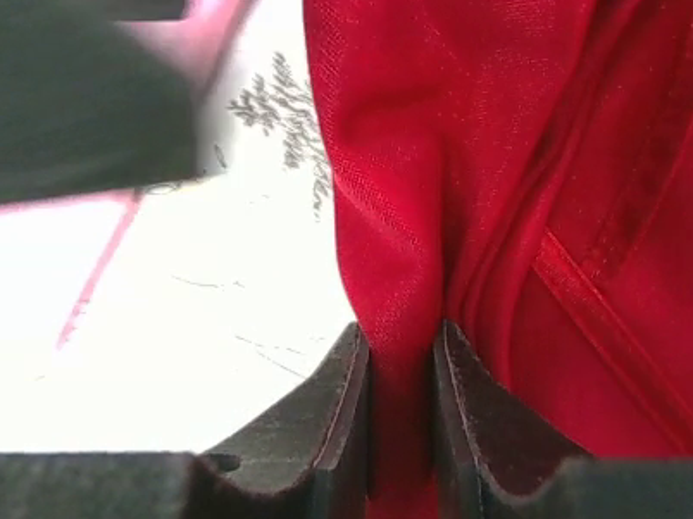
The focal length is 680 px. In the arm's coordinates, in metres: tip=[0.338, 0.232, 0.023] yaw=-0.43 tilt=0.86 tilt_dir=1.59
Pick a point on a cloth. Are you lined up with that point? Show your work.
Cloth: at (638, 71)
Where the gripper would land if it went straight down: (424, 328)
Gap right in the picture ~ 0.046 m
Gap up in the picture ~ 0.055 m
Picture right, in the arm's axes = (cos(yaw), sin(yaw)) = (cos(-0.43), sin(-0.43)) = (0.909, -0.417)
Picture up, in the arm's axes = (-sin(yaw), cos(yaw)) = (0.417, 0.909)
Move = gap right * picture right + gap up * picture up = 0.046 * (0.909, -0.417) + 0.055 * (0.417, 0.909) = (0.065, 0.031) m
Goal = tip + move = (0.338, 0.232) + (0.065, 0.031) = (0.403, 0.263) m
Distance to move = sqrt(0.065**2 + 0.031**2) = 0.072 m
Lined up (within 0.02 m)? 0.072 >= 0.02, so no
